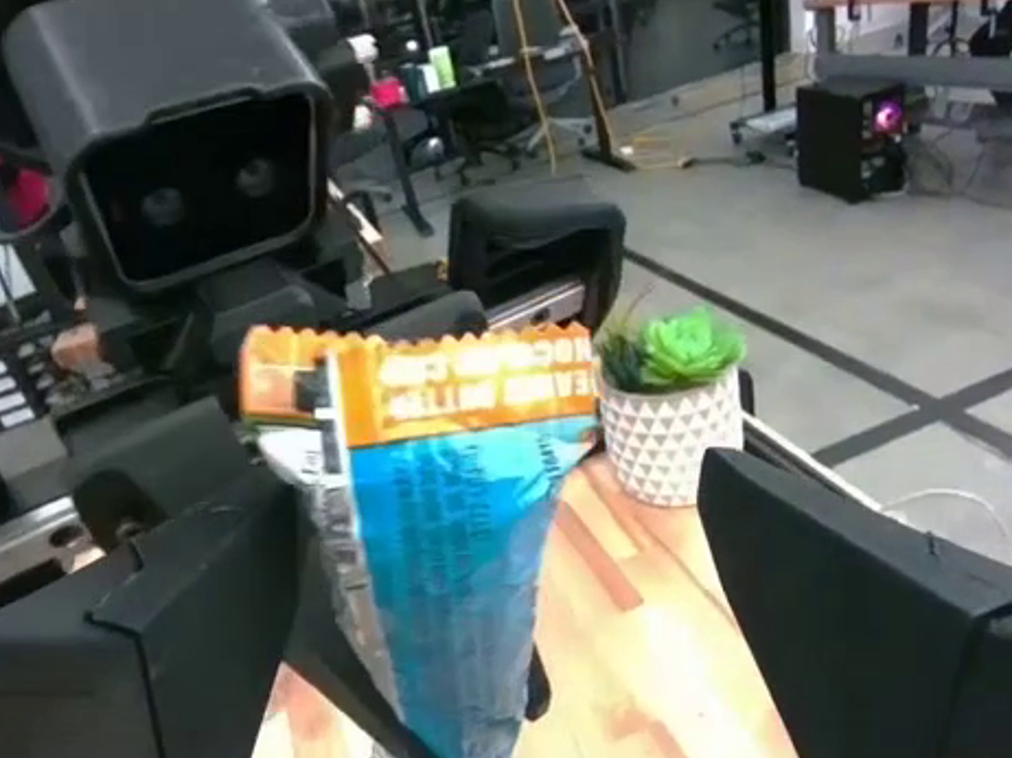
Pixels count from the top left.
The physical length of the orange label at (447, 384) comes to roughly 0.03 meters.
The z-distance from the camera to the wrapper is 0.08 meters.
